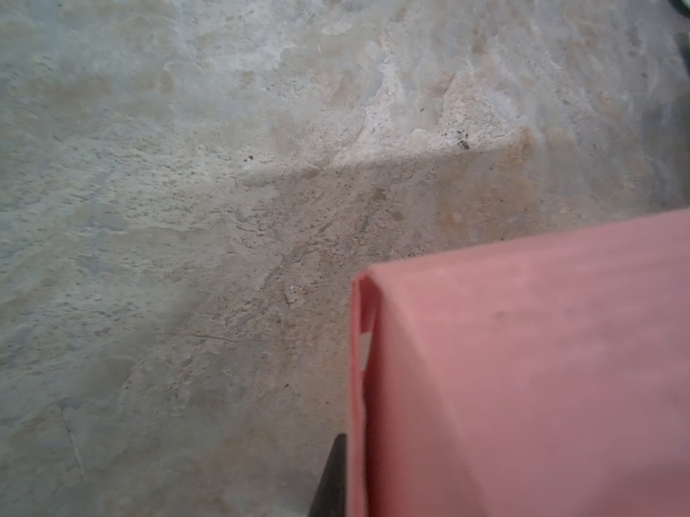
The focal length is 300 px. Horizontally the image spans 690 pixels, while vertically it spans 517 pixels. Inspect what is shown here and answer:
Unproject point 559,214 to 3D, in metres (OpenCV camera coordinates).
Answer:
(0.130, -0.024, 0.175)

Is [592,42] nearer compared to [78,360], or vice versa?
[78,360]

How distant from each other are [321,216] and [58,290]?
10.1cm

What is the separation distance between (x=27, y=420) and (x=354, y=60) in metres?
0.196

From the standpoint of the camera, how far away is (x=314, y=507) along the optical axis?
0.062 m

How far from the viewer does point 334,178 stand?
147 mm

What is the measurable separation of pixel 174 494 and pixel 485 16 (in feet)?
0.925

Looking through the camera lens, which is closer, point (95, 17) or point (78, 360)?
point (78, 360)

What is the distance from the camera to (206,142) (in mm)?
137

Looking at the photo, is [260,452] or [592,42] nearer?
[260,452]

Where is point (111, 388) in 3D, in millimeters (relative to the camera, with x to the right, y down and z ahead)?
(-85, 45, 110)

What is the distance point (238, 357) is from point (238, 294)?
0.078 ft

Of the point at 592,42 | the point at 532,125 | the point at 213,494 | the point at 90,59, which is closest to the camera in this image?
the point at 213,494

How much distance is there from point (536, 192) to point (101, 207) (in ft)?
0.708

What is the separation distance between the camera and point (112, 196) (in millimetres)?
124

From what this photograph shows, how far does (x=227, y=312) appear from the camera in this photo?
12.4 centimetres

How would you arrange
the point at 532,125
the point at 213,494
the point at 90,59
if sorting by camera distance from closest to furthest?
the point at 213,494 → the point at 90,59 → the point at 532,125

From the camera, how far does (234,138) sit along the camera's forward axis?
5.50 inches

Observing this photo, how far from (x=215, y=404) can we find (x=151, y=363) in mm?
28

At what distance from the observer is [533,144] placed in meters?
0.181

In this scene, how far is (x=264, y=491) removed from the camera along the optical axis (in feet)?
0.370

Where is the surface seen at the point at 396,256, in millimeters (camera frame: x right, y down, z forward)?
(25, 0, 145)

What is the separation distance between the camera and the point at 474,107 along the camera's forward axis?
176mm
